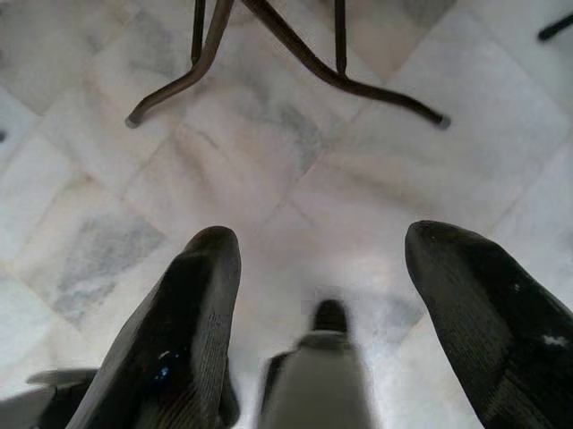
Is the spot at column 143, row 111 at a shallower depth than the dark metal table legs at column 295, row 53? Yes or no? no
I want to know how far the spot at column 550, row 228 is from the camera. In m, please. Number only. 0.618
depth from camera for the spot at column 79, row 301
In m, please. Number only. 0.686
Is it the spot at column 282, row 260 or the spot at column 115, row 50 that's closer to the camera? spot at column 282, row 260
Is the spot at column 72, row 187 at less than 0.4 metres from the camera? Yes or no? no
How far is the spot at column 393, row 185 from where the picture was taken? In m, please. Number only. 0.657
